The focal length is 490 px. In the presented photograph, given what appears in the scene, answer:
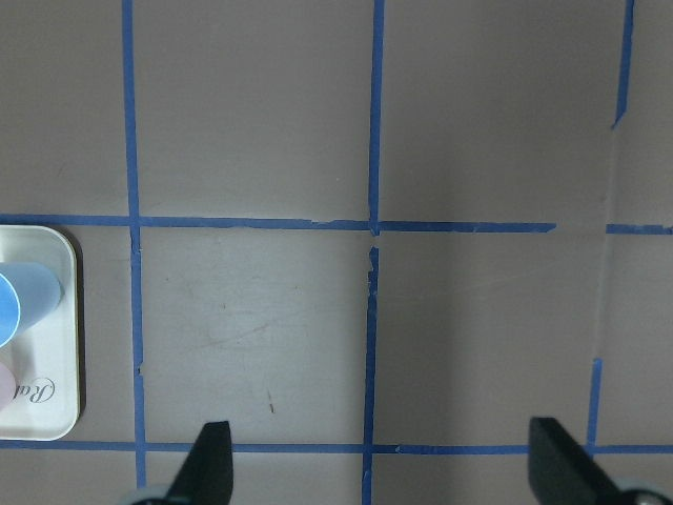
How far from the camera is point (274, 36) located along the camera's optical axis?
0.468 m

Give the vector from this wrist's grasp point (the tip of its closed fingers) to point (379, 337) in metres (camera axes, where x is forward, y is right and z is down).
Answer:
(0.347, 0.028, 0.031)

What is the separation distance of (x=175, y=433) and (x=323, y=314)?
204mm

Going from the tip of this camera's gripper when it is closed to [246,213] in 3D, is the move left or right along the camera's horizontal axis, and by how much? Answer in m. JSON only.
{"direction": "left", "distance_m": 0.107}

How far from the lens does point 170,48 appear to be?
18.40 inches

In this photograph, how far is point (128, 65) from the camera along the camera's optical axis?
1.537 feet

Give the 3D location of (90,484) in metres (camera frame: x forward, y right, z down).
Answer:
(0.521, -0.269, 0.251)

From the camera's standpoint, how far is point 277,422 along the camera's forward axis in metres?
0.516

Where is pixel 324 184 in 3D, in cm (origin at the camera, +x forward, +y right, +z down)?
(48.6, -1.7, -6.7)

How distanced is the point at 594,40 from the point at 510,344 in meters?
0.314

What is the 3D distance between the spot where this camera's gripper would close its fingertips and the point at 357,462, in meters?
0.400

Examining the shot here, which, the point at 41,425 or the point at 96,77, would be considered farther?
the point at 41,425

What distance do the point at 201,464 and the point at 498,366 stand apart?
17.61 inches

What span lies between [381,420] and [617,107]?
39.9 centimetres

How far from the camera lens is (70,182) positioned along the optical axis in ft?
1.579

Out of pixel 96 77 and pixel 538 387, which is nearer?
pixel 96 77

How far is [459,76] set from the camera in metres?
0.476

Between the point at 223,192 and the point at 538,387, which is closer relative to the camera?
the point at 223,192

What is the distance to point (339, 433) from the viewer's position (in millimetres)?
519

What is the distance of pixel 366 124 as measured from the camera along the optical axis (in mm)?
480

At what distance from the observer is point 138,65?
469 millimetres

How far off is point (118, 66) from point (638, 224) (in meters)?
0.542

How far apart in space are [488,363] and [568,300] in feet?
0.346

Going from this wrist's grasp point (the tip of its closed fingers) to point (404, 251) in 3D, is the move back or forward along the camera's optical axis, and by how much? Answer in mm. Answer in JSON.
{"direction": "forward", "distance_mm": 336}

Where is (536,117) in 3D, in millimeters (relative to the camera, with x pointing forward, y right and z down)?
(482, 194, -133)
